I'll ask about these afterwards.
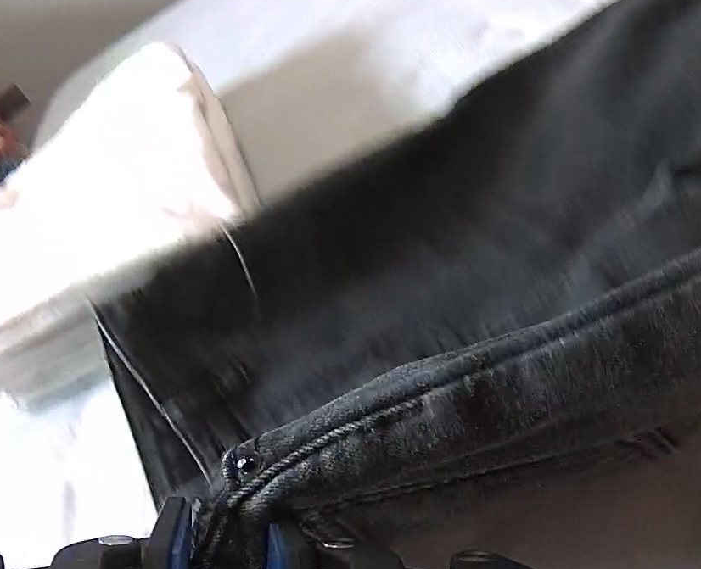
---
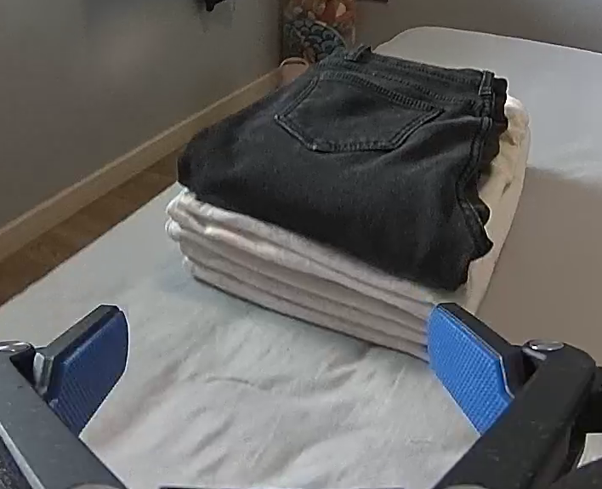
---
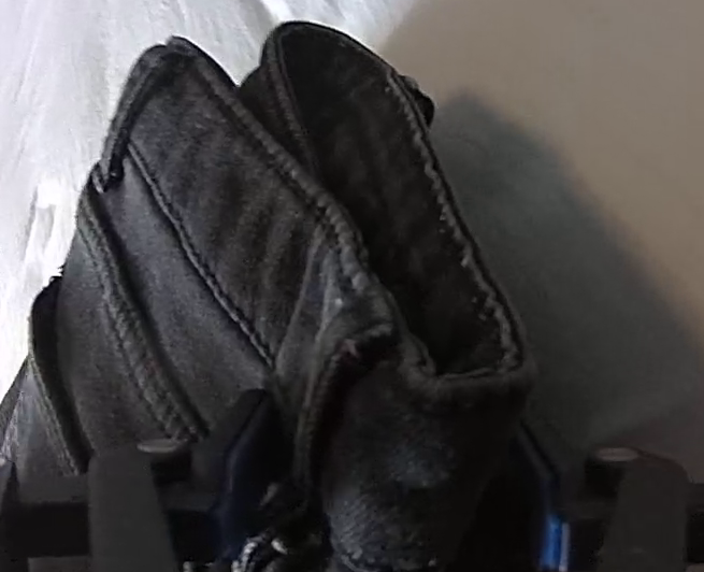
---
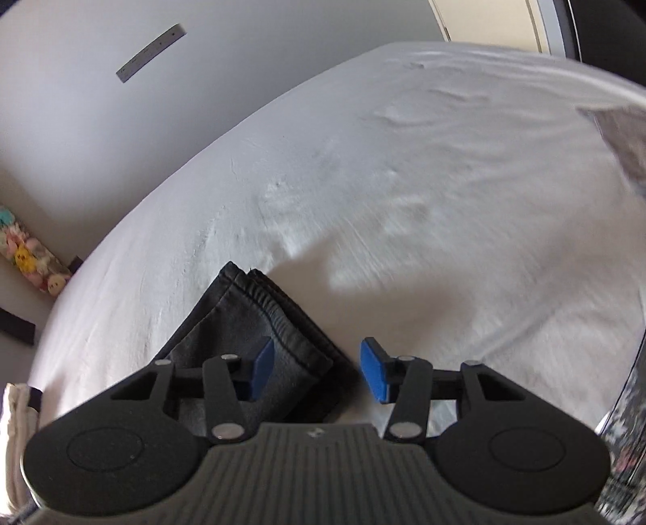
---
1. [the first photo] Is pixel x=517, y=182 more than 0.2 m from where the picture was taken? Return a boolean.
True
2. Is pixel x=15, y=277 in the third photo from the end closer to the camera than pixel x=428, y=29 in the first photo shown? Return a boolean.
False
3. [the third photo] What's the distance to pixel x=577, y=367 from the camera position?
0.197 m.
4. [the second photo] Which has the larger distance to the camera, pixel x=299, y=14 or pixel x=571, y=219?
Pixel x=299, y=14.
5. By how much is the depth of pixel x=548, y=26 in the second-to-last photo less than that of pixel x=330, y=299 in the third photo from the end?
0.268 m.
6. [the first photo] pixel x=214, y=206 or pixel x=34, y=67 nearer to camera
Pixel x=214, y=206.
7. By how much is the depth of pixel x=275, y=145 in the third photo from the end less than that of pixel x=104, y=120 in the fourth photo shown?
0.721 m.
